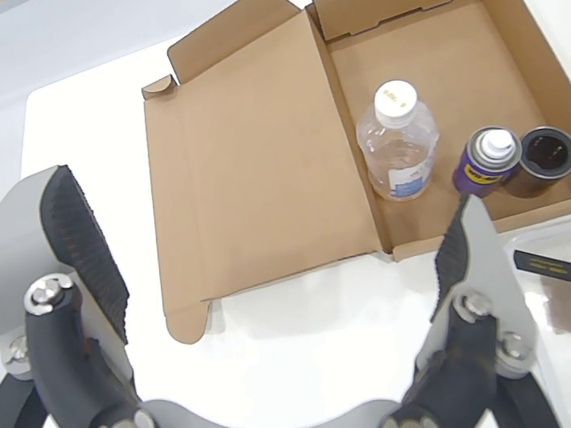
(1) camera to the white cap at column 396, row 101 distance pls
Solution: around 27.3 centimeters
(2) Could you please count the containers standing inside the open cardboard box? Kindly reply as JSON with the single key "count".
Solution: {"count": 3}
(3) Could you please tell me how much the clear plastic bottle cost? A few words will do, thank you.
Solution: Can't tell from the photo
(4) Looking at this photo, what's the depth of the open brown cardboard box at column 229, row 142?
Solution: around 48.0 centimeters
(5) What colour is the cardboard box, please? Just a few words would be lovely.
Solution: Light brown
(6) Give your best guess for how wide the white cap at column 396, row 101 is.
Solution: around 3.0 centimeters
